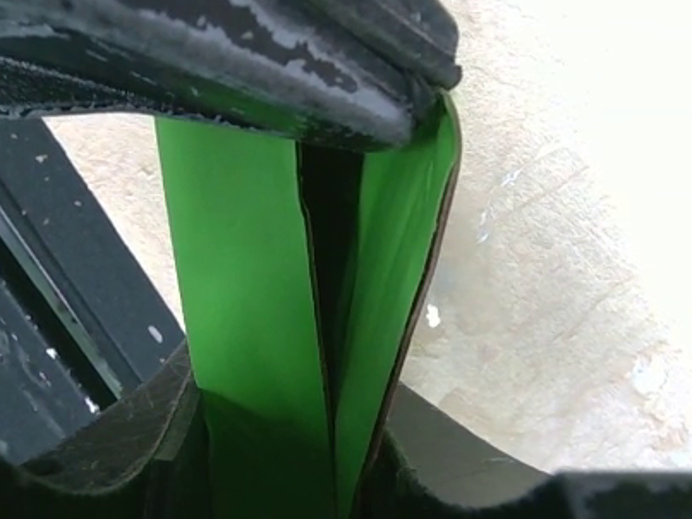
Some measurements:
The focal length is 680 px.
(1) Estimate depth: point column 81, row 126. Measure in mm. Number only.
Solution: 175
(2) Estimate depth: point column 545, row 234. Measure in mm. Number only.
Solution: 168
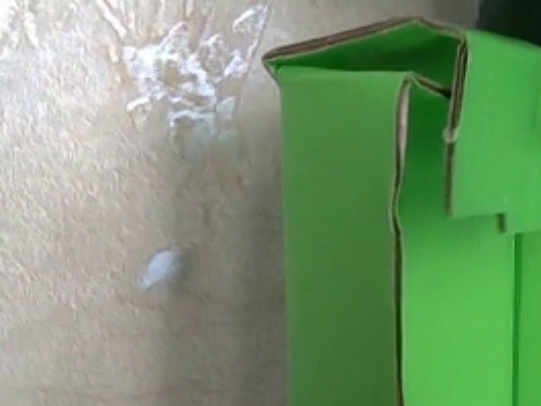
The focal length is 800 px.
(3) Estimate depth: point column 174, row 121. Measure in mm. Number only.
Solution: 153
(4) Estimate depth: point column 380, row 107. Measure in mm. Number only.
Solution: 94
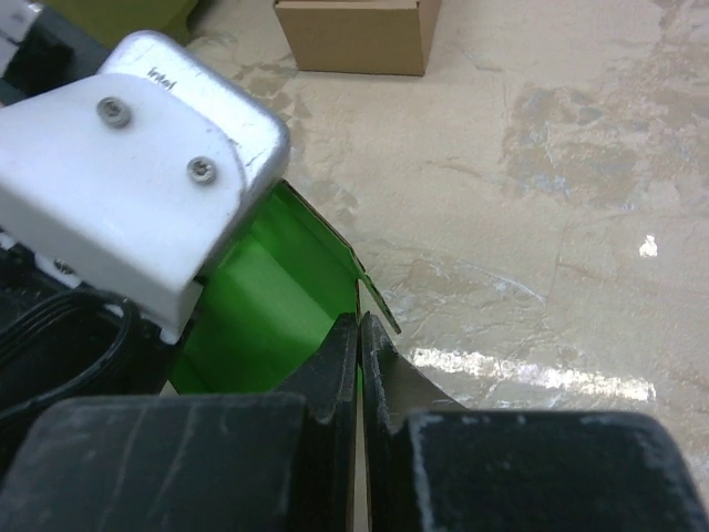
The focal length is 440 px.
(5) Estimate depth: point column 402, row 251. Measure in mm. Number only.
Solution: 245
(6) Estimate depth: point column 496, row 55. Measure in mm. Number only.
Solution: 285
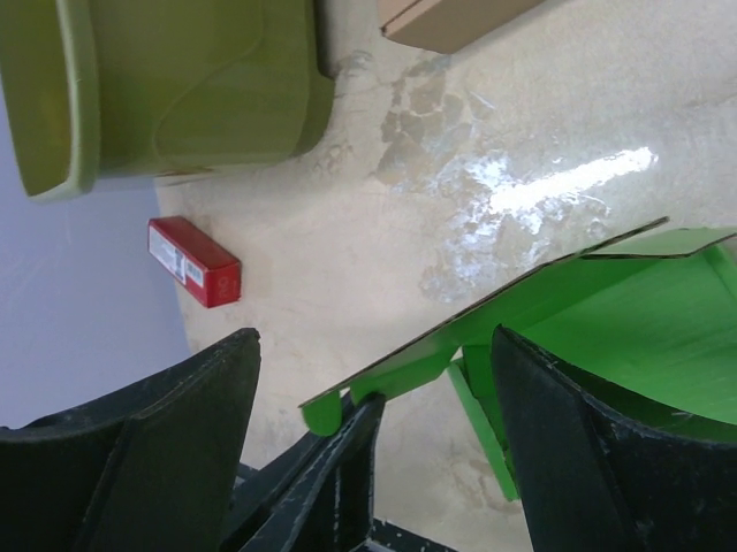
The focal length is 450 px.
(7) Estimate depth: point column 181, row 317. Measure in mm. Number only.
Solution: 706
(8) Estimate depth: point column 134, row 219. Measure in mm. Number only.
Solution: 679
